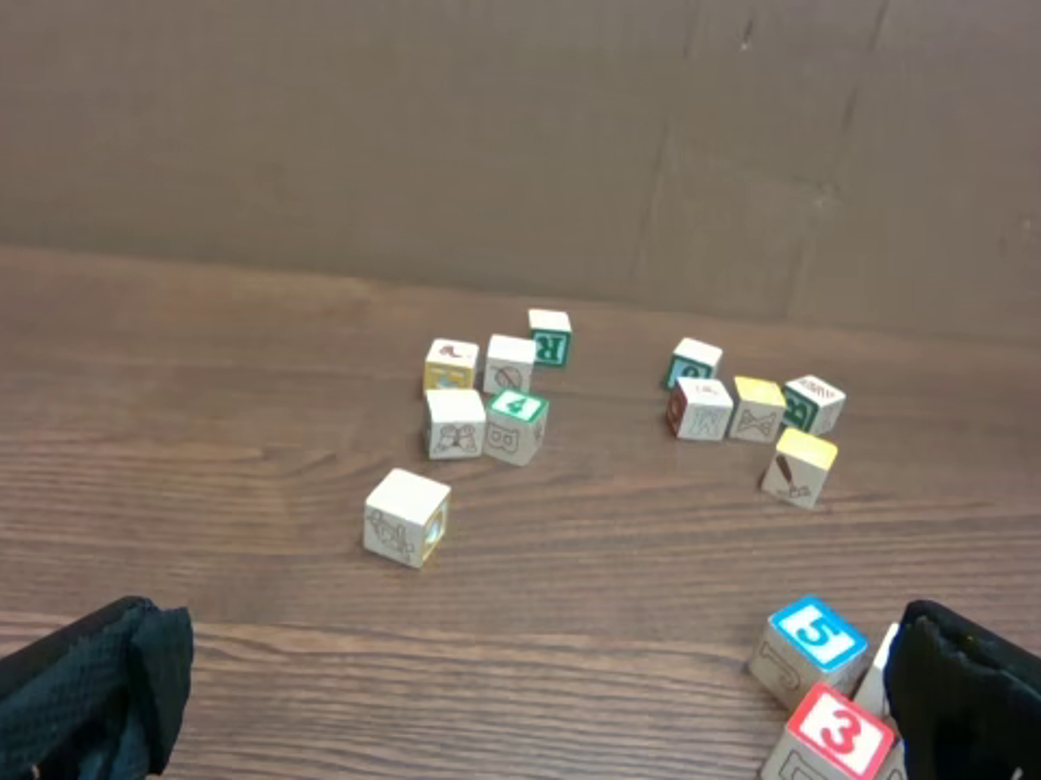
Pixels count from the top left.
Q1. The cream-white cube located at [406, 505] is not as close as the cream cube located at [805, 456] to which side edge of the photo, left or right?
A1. right

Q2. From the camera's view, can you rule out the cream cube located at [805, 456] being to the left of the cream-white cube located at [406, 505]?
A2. yes

